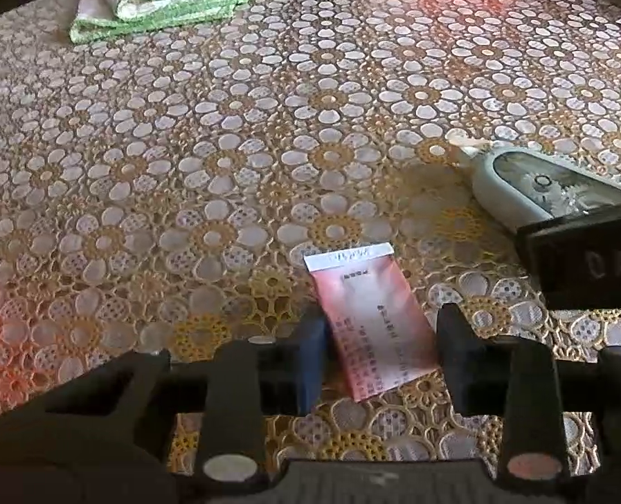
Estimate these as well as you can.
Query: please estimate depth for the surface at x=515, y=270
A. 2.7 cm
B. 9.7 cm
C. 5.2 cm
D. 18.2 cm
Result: D
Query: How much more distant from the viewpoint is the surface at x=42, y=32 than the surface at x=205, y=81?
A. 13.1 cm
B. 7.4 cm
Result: B
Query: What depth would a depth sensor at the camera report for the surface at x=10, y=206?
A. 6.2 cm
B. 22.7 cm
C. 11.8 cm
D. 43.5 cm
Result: B
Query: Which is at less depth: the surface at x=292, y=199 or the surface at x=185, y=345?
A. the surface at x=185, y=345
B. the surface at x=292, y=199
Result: A
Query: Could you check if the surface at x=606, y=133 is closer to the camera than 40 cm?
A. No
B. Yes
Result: B
